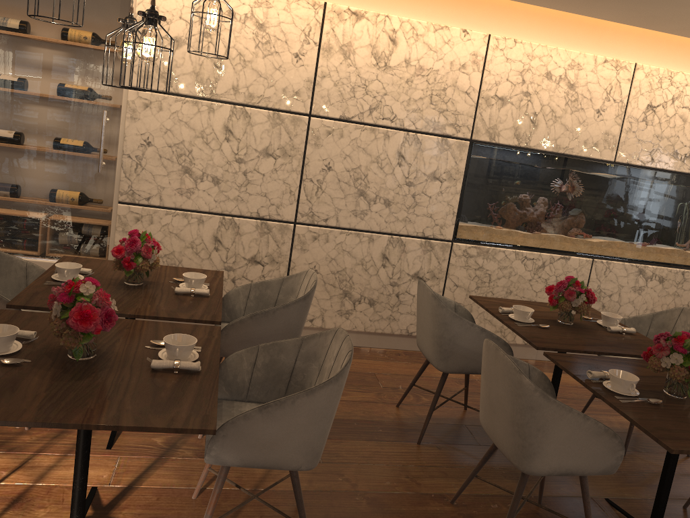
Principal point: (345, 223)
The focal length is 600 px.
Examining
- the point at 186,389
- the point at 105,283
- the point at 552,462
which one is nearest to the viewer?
the point at 186,389

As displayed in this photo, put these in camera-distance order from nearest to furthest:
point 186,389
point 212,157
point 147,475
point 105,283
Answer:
point 186,389, point 147,475, point 105,283, point 212,157

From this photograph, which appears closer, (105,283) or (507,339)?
(105,283)

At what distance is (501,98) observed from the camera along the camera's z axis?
4523 mm

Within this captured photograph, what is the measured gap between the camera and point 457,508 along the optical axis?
109 inches

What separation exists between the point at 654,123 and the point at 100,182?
14.0 ft

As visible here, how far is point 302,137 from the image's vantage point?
169 inches

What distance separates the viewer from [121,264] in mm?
2976

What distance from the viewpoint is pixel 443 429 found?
3.53 metres

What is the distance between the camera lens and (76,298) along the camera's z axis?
2.04 meters

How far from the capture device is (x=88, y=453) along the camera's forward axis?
2164 mm

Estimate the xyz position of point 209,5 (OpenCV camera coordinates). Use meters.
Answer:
(-0.58, -0.93, 2.53)

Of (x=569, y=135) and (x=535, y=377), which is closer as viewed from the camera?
(x=535, y=377)

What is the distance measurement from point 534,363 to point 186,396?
366cm

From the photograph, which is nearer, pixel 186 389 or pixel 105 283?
pixel 186 389

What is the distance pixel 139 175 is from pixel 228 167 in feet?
2.01

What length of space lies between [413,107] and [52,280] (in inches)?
106

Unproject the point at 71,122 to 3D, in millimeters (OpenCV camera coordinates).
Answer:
(-1856, -689, 4041)

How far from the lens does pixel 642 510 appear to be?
9.83 ft

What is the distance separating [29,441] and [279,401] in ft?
5.03

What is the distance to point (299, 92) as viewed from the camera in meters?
4.24

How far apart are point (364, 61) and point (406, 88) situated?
36 centimetres

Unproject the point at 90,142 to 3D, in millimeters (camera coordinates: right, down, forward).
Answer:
(-1742, -558, 4086)
